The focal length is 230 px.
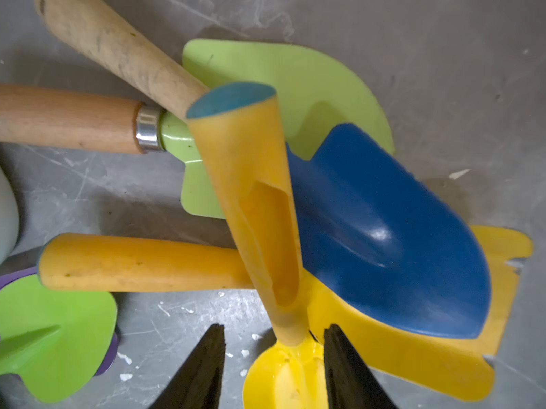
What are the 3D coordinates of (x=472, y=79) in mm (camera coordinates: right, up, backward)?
(84, 49, -100)

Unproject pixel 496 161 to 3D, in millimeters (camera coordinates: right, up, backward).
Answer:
(98, 18, -104)

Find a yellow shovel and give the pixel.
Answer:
(254, 198)

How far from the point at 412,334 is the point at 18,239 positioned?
0.229m

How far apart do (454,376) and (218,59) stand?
0.165m

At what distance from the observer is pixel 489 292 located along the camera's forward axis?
9.1 cm

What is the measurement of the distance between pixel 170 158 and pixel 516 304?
186 mm

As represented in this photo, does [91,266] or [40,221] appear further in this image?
[40,221]

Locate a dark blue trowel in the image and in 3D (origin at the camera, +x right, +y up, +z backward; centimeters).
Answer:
(388, 230), at (4.6, -1.0, -9.3)

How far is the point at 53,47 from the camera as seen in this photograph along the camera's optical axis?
0.114m

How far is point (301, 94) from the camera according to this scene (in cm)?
10.4

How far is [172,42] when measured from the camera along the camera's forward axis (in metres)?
0.109

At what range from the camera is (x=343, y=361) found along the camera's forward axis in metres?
0.074

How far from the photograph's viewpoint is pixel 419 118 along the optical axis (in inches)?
4.12

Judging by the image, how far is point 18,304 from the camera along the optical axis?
14.2 centimetres

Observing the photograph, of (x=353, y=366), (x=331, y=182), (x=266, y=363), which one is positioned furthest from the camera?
(x=266, y=363)

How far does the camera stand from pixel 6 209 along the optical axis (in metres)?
0.120

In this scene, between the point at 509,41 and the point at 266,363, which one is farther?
the point at 266,363

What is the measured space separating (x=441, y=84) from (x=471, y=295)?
3.23 inches
